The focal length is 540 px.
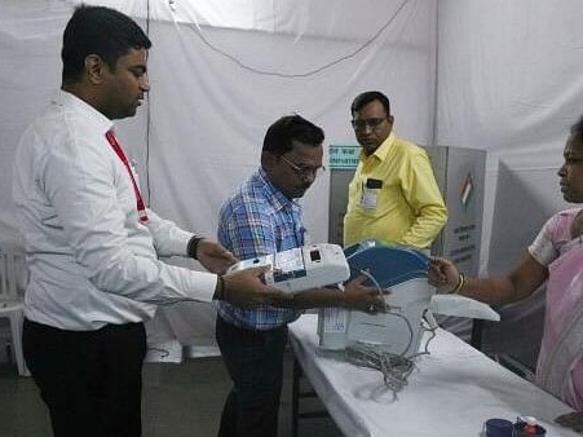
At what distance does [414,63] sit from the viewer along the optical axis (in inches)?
147

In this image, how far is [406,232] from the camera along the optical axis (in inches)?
104

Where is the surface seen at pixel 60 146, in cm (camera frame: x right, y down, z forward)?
(-48, -15, 112)

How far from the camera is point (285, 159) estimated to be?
1.59 m

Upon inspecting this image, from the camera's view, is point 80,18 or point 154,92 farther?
point 154,92

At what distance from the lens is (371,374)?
1.46 m

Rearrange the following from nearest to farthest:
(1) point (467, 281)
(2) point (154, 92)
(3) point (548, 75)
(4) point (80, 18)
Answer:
1. (4) point (80, 18)
2. (1) point (467, 281)
3. (3) point (548, 75)
4. (2) point (154, 92)

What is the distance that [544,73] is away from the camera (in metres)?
2.55

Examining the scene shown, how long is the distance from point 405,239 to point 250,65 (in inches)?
66.0

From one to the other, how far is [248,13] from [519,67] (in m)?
1.73

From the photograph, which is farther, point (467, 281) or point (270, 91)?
point (270, 91)

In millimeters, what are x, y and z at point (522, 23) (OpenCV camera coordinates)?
(1198, -1006, 2734)

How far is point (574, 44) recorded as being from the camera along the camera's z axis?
2341mm

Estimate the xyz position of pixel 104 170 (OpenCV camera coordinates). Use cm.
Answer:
(-39, -10, 114)

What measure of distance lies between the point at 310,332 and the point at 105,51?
1102 mm

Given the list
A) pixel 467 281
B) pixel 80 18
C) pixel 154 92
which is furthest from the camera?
pixel 154 92

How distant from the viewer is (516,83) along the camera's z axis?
279cm

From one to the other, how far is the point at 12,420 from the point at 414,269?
2243 millimetres

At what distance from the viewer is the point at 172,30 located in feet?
11.2

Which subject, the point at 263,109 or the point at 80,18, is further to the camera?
the point at 263,109

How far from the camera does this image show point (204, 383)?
3139 millimetres

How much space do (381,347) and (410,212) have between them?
127cm

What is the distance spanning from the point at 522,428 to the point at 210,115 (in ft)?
9.47
